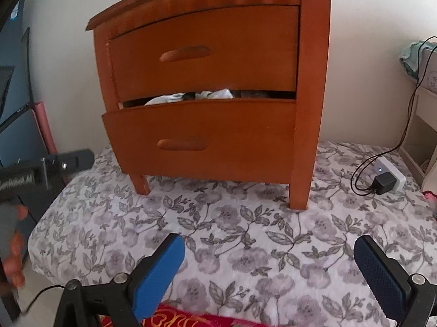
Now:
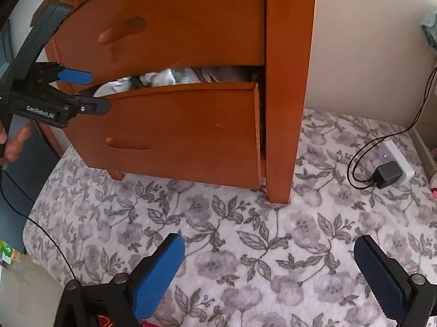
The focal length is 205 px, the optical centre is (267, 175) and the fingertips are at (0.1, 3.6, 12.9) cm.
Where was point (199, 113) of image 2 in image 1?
[255, 119]
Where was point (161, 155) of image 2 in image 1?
[212, 156]
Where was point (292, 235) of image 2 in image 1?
[313, 232]
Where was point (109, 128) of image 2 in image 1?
[166, 131]
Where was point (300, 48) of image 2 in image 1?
[319, 79]
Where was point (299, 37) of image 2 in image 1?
[318, 71]
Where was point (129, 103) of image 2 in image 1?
[194, 109]
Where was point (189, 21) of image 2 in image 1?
[245, 55]
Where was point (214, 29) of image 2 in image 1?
[262, 62]
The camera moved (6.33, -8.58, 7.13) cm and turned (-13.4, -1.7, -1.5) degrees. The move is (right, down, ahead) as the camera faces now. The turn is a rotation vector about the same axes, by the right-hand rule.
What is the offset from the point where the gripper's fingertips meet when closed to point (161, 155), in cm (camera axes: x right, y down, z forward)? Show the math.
Same point in image 1: (212, 156)
Lens distortion: too large to triangulate
Depth ≈ 25.1 cm
Right of the camera ≈ -14.4 cm
Down from the camera ≈ -2.8 cm
From the fingertips = (right, down, depth) − fingertips = (-14.4, -2.8, 25.1) − (0.1, 3.6, 12.9) = (-14.5, -6.4, 12.2) cm
Would closing now pinch that exact spot? no
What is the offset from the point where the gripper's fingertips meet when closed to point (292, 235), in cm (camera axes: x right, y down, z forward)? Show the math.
Same point in image 1: (313, 232)
Lens distortion: small
With the camera's turn undone = (313, 232) rotated by (13.4, 1.7, 1.5) degrees = (317, 184)
Disparity in y = 184 − 235 = -51 px
Pixels from centre = 184 − 175 = 9 px
Depth = (focal length × move down − pixels from centre × move ahead) ÷ disparity = (205 × (-8.58) − 9 × 7.13) ÷ (-51) = (-1758.9 − 64.17) ÷ (-51) = -1823.07 ÷ (-51) = 35.7 cm
Right of the camera ≈ 4.5 cm
Down from the camera ≈ 10.9 cm
From the fingertips = (right, down, depth) − fingertips = (4.5, 10.9, 35.7) − (0.1, 3.6, 12.9) = (4.4, 7.3, 22.8) cm
Would closing now pinch that exact spot? no
